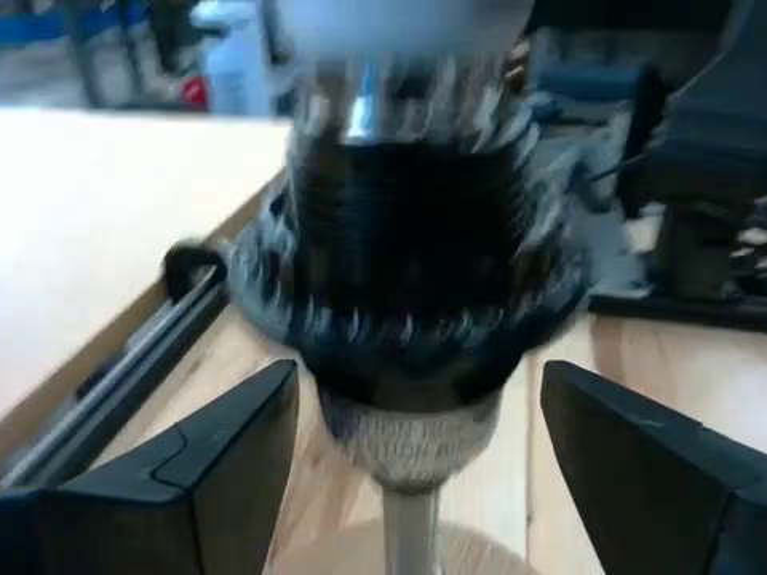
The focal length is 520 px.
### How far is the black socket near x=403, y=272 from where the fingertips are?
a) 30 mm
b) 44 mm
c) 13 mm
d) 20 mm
b

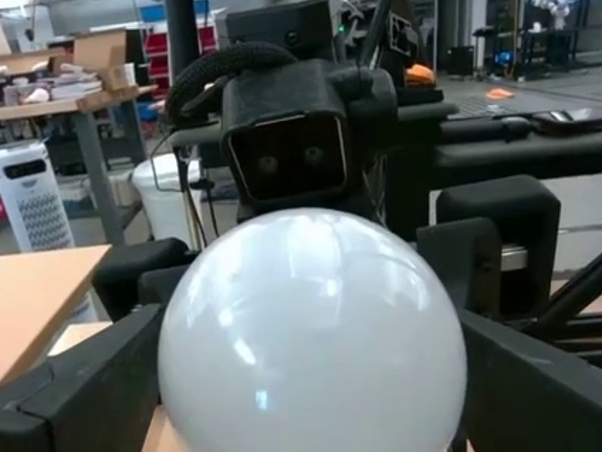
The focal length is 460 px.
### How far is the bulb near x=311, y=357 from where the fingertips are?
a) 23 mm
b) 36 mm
b

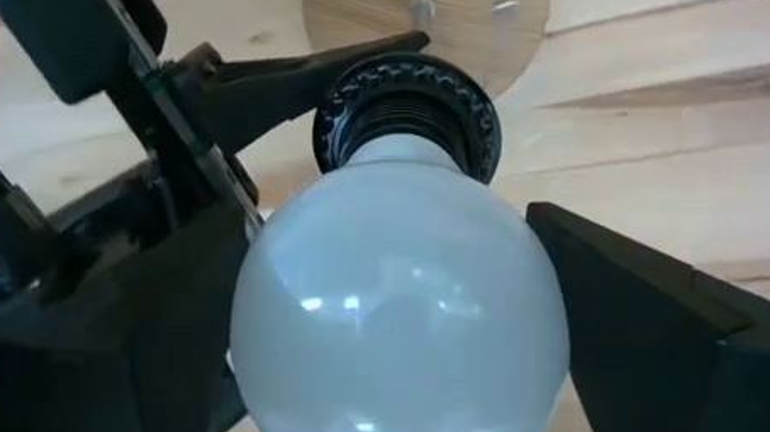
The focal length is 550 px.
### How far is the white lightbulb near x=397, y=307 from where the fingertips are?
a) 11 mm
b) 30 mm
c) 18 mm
b

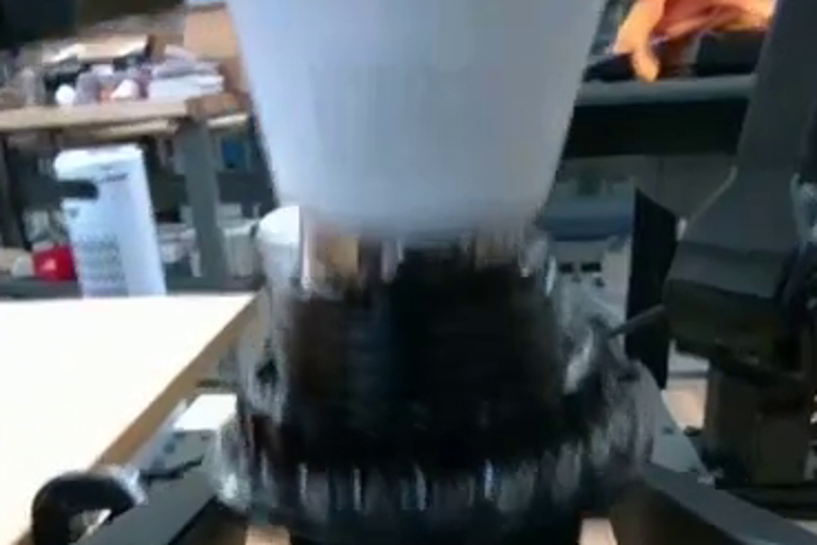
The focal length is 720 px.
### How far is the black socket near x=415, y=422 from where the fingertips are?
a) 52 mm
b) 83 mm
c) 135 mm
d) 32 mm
d

